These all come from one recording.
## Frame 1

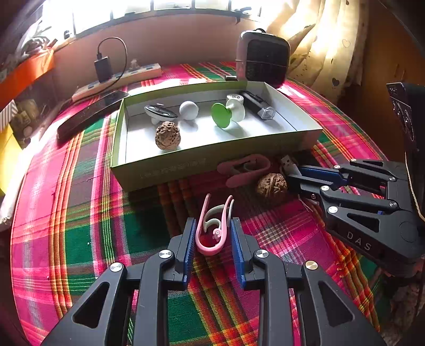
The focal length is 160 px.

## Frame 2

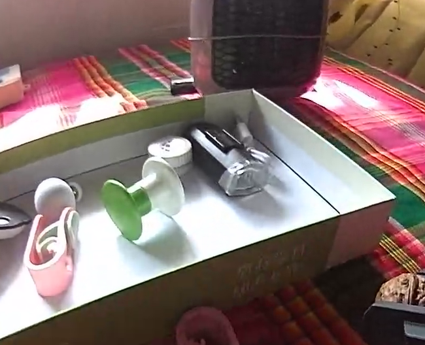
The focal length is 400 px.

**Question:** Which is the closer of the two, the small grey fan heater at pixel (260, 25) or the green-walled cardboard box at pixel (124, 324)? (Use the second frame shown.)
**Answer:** the green-walled cardboard box

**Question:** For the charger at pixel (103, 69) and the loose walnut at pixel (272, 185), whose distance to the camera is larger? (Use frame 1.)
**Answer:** The charger.

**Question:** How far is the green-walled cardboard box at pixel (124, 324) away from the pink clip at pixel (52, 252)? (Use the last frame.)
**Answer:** Roughly 6.2 centimeters in a straight line.

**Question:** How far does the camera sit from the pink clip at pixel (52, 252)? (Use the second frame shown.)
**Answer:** The pink clip at pixel (52, 252) sits about 18.0 centimeters away.

